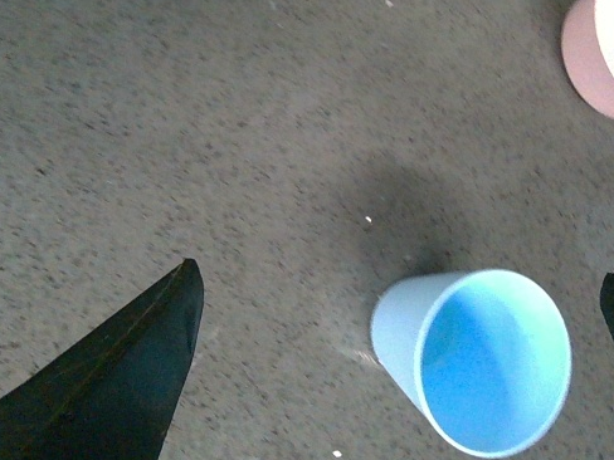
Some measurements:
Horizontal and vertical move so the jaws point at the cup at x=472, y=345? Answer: For a straight-on approach to the cup at x=472, y=345, shift the end effector 5.4 cm right and 14.1 cm down.
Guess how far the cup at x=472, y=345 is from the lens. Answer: In camera coordinates, the cup at x=472, y=345 has a depth of 26.5 cm.
